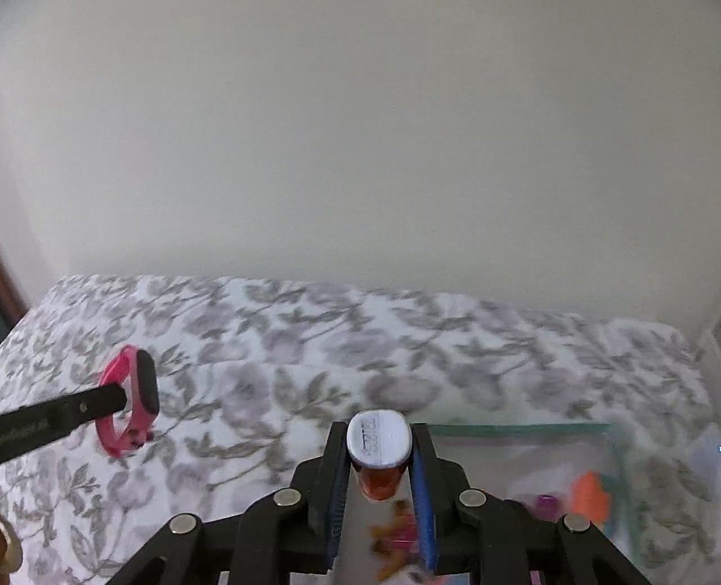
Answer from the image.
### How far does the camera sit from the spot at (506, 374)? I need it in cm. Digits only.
32.1

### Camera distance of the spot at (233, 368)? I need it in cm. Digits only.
34.7

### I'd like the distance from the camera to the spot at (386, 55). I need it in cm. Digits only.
31.2

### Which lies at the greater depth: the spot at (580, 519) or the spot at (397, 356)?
spot at (397, 356)

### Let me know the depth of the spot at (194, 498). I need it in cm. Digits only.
23.8

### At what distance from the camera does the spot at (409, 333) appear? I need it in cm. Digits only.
37.8

